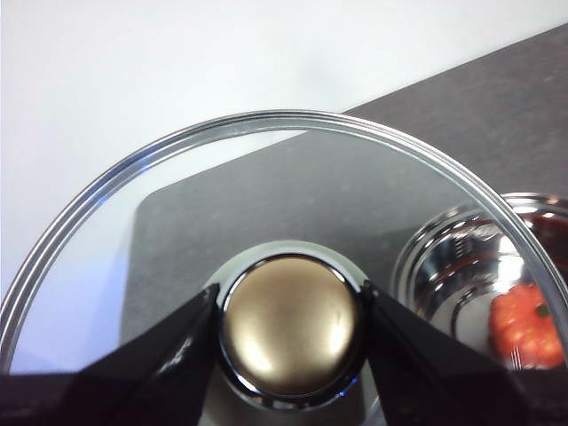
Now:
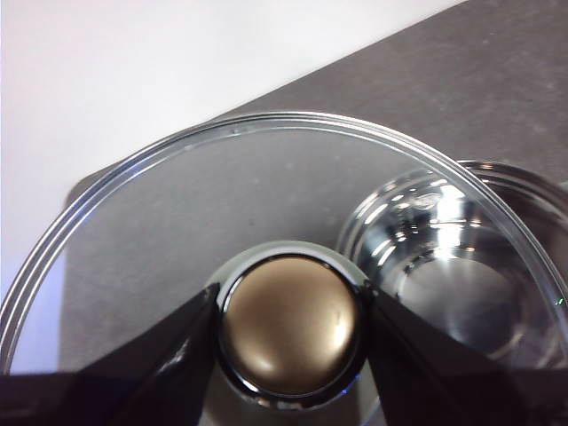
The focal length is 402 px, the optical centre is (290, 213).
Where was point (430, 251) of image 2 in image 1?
[489, 283]
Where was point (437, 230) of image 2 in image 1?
[498, 262]
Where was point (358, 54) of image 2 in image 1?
[418, 85]
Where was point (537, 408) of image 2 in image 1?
on the gripper
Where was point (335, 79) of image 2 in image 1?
[394, 108]
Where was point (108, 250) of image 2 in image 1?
[169, 255]
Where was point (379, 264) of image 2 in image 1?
[435, 290]
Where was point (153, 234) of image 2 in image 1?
[210, 244]
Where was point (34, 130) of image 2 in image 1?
[113, 141]
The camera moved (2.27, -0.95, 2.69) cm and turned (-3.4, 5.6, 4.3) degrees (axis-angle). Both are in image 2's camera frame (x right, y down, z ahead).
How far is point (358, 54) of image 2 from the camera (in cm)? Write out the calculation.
Match in image 1: (418, 85)
Lens distortion: small
With the camera's turn undone = (418, 85) rotated by (3.4, -5.6, -4.3) degrees = (367, 54)
Parallax in x = 367 − 358 = 9 px, too small to triangulate
Depth by eye ≈ 80.3 cm
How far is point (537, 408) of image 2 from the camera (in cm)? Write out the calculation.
Match in image 1: it moves with the camera, so can't triangulate
Depth by eye ≈ 5.2 cm
